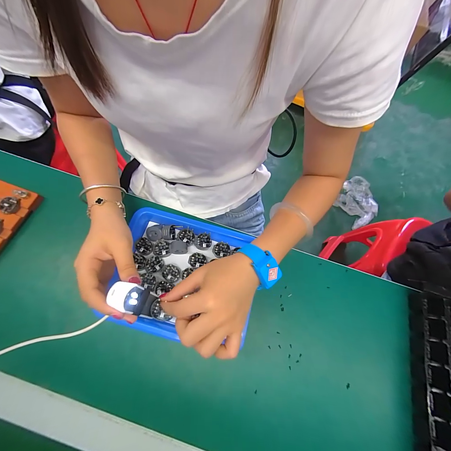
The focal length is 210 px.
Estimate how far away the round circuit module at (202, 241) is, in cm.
35.4
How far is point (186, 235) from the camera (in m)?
0.353
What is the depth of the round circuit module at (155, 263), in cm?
33.4
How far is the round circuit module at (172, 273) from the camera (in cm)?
33.7
